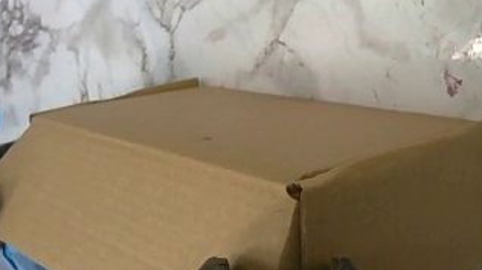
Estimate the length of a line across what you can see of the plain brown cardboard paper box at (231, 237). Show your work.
True size: about 18.7 cm
Edges: (1, 210), (479, 267)
Size in pixels = sqrt((479 - 1)^2 + (267 - 210)^2) = 481 px
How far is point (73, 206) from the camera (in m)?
0.21
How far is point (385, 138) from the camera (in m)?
0.18
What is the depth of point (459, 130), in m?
0.18
